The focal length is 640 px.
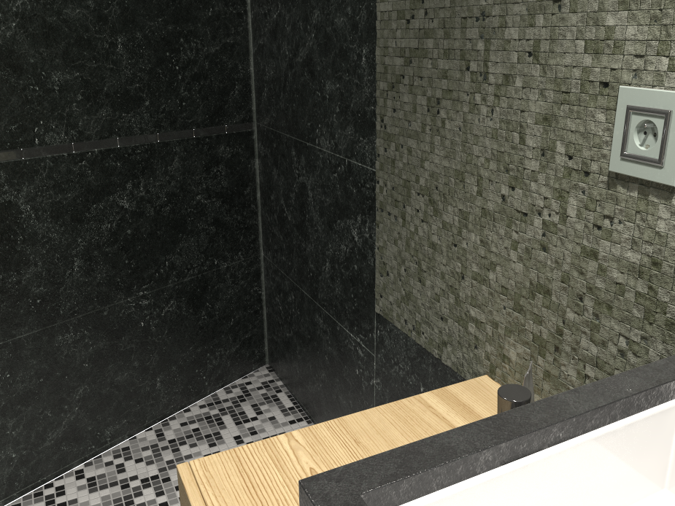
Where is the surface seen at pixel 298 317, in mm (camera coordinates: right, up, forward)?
(-146, -245, 2461)

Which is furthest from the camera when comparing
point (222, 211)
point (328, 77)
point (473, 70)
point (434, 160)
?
point (222, 211)

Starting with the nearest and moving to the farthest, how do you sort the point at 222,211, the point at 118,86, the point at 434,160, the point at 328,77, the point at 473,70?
the point at 473,70 → the point at 434,160 → the point at 328,77 → the point at 118,86 → the point at 222,211

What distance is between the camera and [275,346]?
9.16 ft

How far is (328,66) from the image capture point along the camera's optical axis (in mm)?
1881

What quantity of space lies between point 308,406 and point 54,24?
1.53m

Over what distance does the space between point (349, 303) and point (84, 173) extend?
3.00 feet

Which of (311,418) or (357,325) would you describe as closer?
(357,325)

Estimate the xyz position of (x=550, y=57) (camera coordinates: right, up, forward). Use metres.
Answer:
(0.36, 0.33, 1.04)

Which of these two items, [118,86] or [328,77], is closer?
[328,77]

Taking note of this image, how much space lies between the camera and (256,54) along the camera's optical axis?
97.1 inches

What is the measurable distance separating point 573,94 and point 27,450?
1974 millimetres

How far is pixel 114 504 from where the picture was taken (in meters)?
2.10

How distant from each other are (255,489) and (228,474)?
6 centimetres

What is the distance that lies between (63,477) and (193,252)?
2.83 ft

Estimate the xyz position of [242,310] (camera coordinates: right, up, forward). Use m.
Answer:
(-0.39, -0.24, 2.75)

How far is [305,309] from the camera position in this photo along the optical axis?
2.37 meters

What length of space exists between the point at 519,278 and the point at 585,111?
0.35 metres

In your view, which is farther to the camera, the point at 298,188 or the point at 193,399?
the point at 193,399

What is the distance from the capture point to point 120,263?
7.42 ft

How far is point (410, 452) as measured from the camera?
581mm

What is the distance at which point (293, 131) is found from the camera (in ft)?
7.29

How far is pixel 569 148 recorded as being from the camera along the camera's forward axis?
1.02 m
